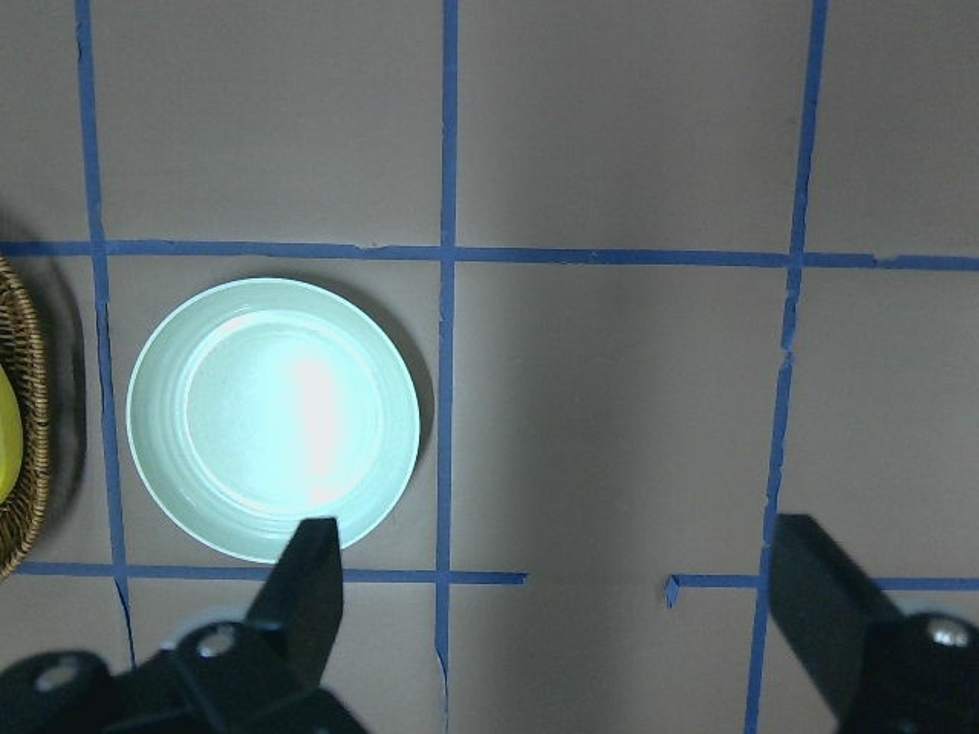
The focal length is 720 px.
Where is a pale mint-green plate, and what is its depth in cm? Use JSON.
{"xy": [273, 404], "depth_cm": 50.3}
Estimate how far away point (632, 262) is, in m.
0.490
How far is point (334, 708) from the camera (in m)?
0.079
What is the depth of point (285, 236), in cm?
48.7
